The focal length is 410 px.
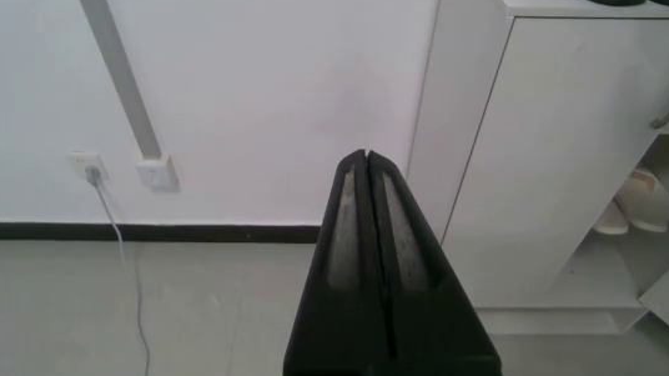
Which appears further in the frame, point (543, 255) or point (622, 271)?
point (622, 271)

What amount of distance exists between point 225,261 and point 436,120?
641mm

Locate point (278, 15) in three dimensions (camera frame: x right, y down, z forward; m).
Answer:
(-0.088, -0.273, 0.644)

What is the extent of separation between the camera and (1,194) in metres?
0.939

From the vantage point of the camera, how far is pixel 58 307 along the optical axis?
36.89 inches

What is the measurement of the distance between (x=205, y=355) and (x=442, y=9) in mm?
804

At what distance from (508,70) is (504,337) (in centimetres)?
69.6

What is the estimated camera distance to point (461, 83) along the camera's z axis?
52.9cm

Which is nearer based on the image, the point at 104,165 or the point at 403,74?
the point at 403,74

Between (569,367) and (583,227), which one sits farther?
(569,367)

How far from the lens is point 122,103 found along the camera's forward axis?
0.736 m

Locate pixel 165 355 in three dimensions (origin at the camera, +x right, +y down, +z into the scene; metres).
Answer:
(-0.360, 0.355, 0.871)

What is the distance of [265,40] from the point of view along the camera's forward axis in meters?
0.673

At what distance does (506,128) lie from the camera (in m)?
0.476

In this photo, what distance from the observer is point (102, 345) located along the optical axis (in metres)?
0.882

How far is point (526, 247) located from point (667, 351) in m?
0.553

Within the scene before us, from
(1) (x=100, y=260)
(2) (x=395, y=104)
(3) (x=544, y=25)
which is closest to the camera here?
(3) (x=544, y=25)

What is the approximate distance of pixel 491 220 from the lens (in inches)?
23.77

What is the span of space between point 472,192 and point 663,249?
1.664ft

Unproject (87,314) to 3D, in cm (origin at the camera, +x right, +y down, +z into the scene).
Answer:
(-56.1, 28.7, 92.9)

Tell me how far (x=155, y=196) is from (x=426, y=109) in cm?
63.6

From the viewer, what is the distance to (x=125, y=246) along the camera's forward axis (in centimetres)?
104.7

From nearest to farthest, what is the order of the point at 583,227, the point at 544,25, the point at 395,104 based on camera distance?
the point at 544,25
the point at 583,227
the point at 395,104
